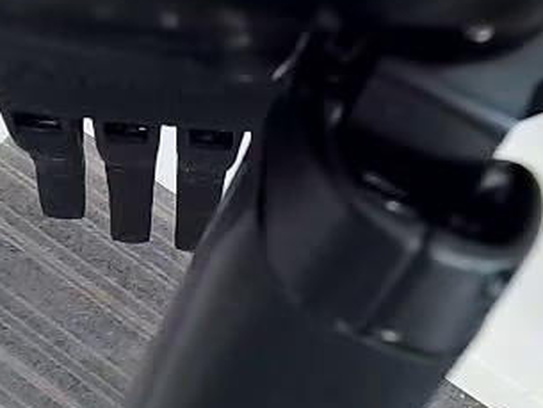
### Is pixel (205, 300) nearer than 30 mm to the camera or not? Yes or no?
no

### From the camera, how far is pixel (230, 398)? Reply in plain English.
Approximately 64 mm.

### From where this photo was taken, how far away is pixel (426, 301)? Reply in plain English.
Close to 56 mm.

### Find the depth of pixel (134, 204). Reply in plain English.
The depth is 148 mm.

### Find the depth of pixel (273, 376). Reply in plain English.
Its depth is about 62 mm.

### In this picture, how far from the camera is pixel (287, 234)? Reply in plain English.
It's roughly 57 mm from the lens.

